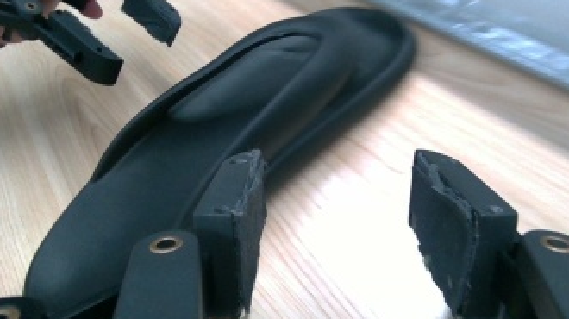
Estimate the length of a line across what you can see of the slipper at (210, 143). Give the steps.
Real span ≈ 27.4 cm
Opposite edges: (28, 274), (390, 15)
Span in the image = √((390 - 28)² + (274 - 15)²) = 445 px
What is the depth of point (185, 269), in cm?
6.2
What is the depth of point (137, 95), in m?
0.311
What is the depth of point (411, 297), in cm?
17.7
